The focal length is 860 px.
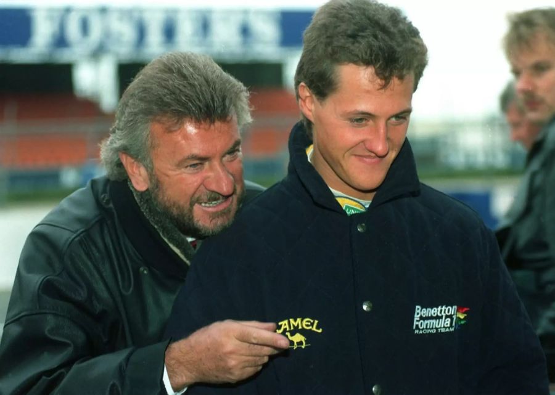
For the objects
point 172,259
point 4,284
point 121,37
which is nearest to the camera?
point 172,259

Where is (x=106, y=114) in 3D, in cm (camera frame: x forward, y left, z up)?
(1827, 363, 175)

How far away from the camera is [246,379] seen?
1.90m

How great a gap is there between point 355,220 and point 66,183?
12.0 m

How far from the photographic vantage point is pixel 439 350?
76.8 inches

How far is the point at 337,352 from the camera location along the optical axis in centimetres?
189

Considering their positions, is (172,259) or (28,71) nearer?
(172,259)

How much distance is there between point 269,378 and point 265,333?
23 centimetres

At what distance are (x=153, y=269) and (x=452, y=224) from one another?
832 millimetres

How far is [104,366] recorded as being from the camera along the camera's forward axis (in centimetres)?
204

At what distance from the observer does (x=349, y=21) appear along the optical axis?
192 cm

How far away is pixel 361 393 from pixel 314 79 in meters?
0.71

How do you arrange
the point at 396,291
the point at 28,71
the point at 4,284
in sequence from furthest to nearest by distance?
the point at 28,71, the point at 4,284, the point at 396,291

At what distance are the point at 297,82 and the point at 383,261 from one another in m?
0.47

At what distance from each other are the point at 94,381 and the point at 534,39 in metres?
1.67

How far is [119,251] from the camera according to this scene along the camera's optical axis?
7.75 ft

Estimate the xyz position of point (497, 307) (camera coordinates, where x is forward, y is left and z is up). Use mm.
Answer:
(1986, -508, -253)

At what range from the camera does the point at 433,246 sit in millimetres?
1998

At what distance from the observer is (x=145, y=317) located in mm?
2314

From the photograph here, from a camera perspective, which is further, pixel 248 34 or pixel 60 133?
pixel 248 34

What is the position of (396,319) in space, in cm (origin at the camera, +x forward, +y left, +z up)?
(194, -27, -27)

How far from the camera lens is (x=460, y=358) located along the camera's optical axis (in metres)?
1.99

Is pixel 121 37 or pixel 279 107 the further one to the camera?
pixel 279 107
